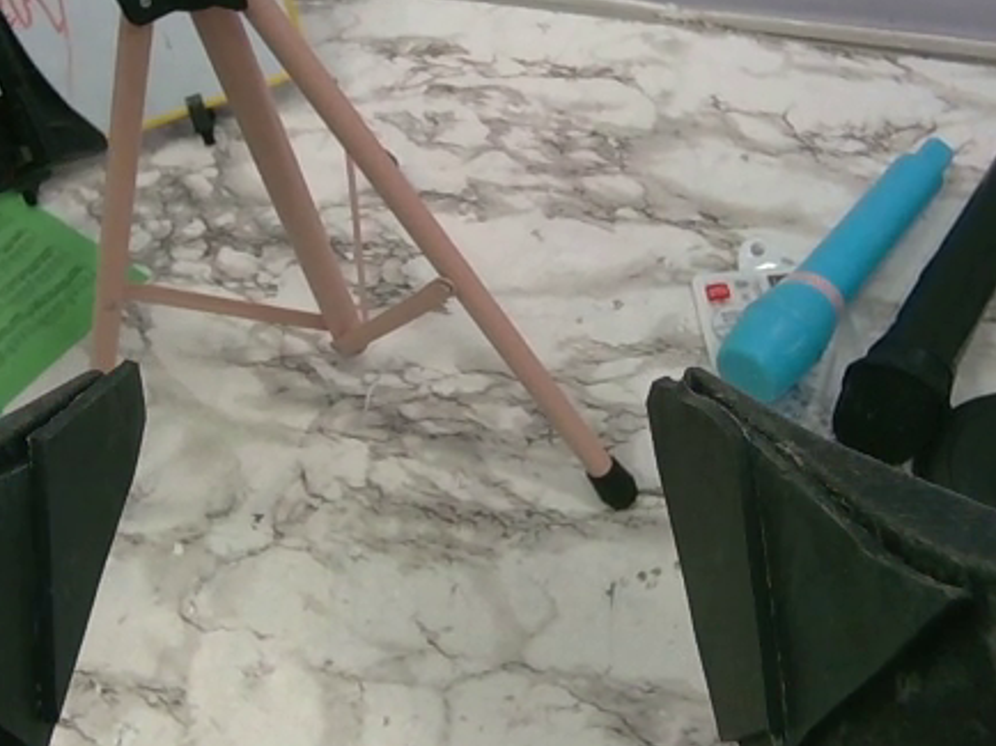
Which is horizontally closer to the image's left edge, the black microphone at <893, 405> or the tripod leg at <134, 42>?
The tripod leg

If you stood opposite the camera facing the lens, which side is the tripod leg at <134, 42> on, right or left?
Right

